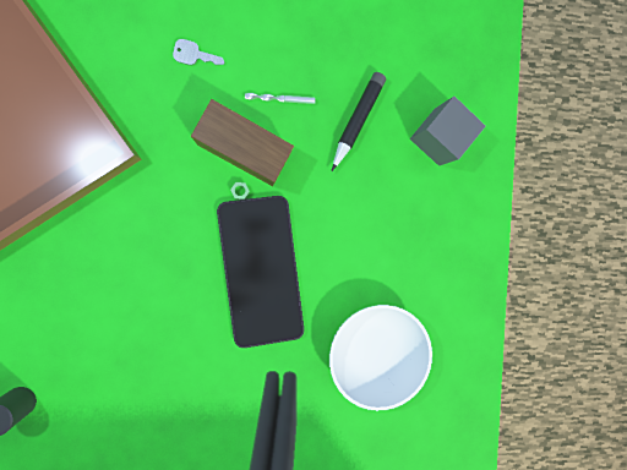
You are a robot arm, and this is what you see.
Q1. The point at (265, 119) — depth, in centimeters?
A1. About 41.0 cm.

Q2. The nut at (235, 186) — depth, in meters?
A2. 0.399 m or so.

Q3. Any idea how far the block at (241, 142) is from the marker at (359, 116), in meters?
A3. It's about 0.125 m.

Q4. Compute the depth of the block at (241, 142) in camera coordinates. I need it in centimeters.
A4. About 36.4 cm from the camera.

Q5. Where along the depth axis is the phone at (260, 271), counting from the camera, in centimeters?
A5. It's roughly 40.5 cm from the lens.

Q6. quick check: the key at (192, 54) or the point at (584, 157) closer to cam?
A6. The nearer one is the key at (192, 54).

